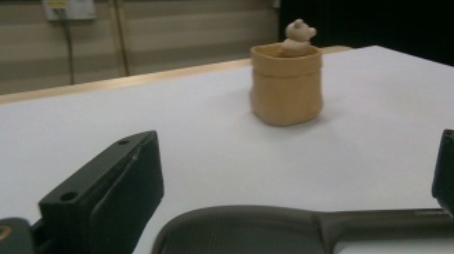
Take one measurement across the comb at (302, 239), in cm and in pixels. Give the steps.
True size ≈ 19.8 cm
Edge pixels: (156, 243), (449, 236)
Apparent size = sqrt((449 - 156)^2 + (243 - 236)^2) = 293 px
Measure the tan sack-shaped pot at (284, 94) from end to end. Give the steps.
True size ≈ 7.3 cm
Edge pixels: (253, 84), (320, 84)
Apparent size = 320 - 253 = 67 px
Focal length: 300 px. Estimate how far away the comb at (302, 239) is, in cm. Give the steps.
Distance from the camera = focal length * true size / apparent size = 300 * 19.8 / 293 = 20.3 cm
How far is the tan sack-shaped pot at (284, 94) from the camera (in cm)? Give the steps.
Distance from the camera = focal length * true size / apparent size = 300 * 7.3 / 67 = 32.7 cm
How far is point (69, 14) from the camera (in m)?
1.214
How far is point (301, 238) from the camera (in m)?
0.193
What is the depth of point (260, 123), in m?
0.338
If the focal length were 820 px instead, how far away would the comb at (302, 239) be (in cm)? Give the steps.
Distance from the camera = focal length * true size / apparent size = 820 * 19.8 / 293 = 55.4 cm
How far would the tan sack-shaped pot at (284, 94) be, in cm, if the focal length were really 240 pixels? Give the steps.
Distance from the camera = focal length * true size / apparent size = 240 * 7.3 / 67 = 26.1 cm
